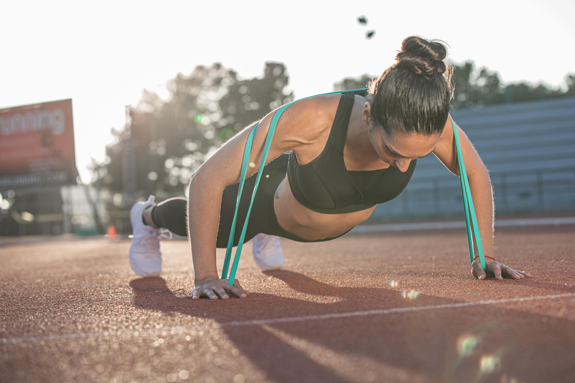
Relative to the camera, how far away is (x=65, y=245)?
464 inches

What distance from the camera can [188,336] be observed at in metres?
1.44

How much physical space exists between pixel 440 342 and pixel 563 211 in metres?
19.2

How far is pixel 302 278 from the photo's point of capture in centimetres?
287

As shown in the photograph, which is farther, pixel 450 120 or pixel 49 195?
pixel 49 195

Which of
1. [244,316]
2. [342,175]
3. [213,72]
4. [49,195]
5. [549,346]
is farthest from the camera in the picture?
[213,72]

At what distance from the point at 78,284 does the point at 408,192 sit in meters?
22.9

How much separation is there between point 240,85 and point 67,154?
1687 centimetres

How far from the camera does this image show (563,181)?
2106 centimetres

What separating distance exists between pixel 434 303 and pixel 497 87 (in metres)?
35.5

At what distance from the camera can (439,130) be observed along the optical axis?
1707 millimetres

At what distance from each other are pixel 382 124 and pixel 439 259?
2578 mm

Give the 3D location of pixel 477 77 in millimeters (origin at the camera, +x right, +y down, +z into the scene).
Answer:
(16482, -9889, 38844)

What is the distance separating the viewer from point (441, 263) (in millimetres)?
3508

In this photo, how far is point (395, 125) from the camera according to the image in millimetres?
1651

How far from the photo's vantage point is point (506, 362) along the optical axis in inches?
43.1

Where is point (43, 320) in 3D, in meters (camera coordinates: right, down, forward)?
(-1.00, 0.53, 1.83)

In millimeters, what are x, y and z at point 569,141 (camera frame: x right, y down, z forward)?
(16279, -2891, 25859)

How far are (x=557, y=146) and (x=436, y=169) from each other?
6.85 m

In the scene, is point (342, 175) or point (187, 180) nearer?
point (342, 175)

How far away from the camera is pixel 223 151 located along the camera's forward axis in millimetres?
2018

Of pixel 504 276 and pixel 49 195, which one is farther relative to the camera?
pixel 49 195

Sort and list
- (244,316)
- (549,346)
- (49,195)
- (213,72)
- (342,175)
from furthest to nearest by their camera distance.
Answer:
(213,72)
(49,195)
(342,175)
(244,316)
(549,346)
